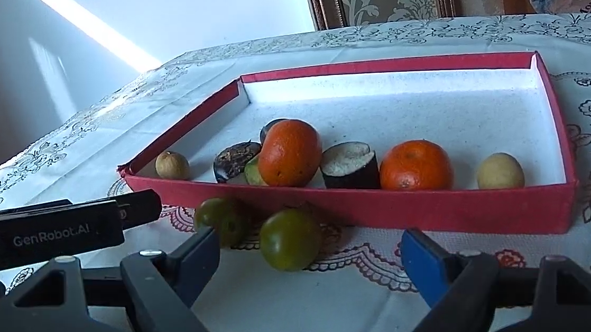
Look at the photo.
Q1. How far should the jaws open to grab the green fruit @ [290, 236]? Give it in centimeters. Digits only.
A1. 3.3

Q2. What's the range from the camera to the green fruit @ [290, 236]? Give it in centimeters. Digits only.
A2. 19.8

